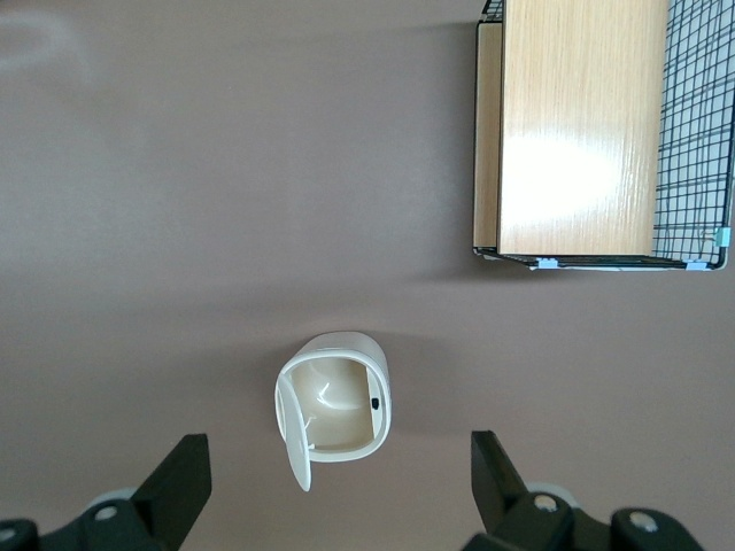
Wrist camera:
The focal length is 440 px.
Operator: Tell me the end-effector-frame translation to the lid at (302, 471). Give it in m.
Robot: 0.06 left, 0.18 down and 0.27 forward
